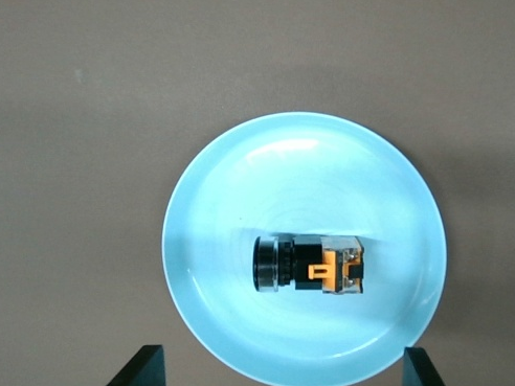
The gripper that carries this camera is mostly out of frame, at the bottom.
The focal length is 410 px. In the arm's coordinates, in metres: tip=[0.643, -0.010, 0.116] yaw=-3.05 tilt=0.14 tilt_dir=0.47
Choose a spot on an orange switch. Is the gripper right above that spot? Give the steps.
Orange switch: pixel (308, 264)
Spot straight below the gripper: (310, 296)
Offset right in the picture ≈ 0.000 m
Offset up in the picture ≈ 0.022 m
Picture right, in the arm's axes = (cos(yaw), sin(yaw)) = (cos(-3.05), sin(-3.05)) = (-0.996, -0.091)
Picture up, in the arm's axes = (-sin(yaw), cos(yaw)) = (0.091, -0.996)
Move = offset right × picture right + offset up × picture up = 0.000 × (-0.996, -0.091) + 0.022 × (0.091, -0.996) = (0.002, -0.022) m
New position = tip + move = (0.643, -0.010) + (0.002, -0.022) = (0.645, -0.032) m
Length of the move = √(0.002² + (-0.022)²) = 0.022 m
Lined up (within 0.02 m)? 0.022 ≥ 0.02, so no
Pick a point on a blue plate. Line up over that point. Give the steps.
Blue plate: pixel (222, 191)
Spot straight below the gripper: (310, 296)
Offset right in the picture ≈ -0.062 m
Offset up in the picture ≈ 0.063 m
Picture right, in the arm's axes = (cos(yaw), sin(yaw)) = (cos(-3.05), sin(-3.05)) = (-0.996, -0.091)
Picture up, in the arm's axes = (-sin(yaw), cos(yaw)) = (0.091, -0.996)
Move = offset right × picture right + offset up × picture up = -0.062 × (-0.996, -0.091) + 0.063 × (0.091, -0.996) = (0.067, -0.057) m
New position = tip + move = (0.643, -0.010) + (0.067, -0.057) = (0.710, -0.067) m
Length of the move = √(0.067² + (-0.057)²) = 0.088 m
Lined up already (within 0.02 m)? 0.088 ≥ 0.02, so no
